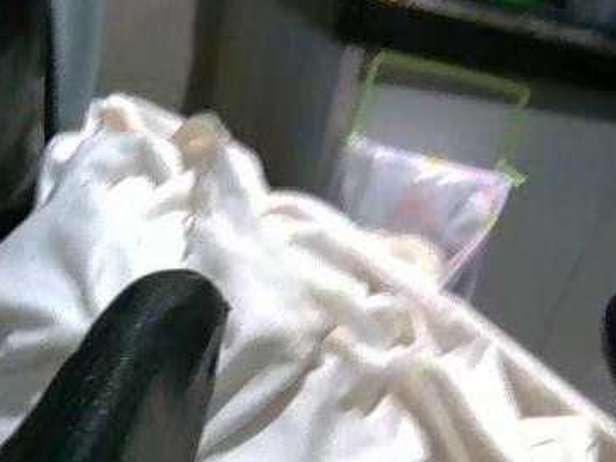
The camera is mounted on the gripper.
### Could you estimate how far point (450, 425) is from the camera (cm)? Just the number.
36.8

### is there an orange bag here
No

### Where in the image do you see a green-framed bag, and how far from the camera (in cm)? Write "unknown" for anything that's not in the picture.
(428, 192), 64.6 cm

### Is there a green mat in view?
No

